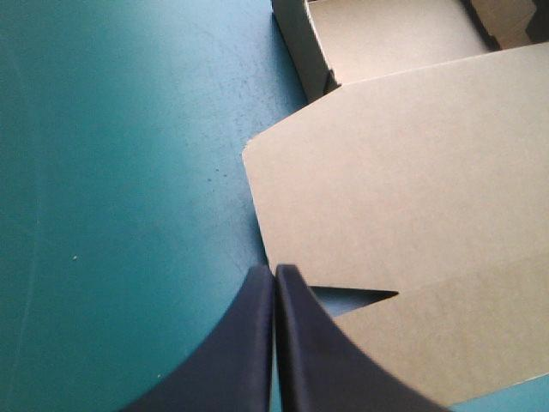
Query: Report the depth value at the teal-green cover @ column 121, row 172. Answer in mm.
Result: 426
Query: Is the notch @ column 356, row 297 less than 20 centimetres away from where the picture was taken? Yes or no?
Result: no
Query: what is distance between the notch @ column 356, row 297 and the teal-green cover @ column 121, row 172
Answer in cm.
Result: 25.6
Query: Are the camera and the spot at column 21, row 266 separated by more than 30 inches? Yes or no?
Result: no
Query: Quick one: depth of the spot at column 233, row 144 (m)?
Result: 0.442
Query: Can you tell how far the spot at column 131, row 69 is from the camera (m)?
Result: 0.478
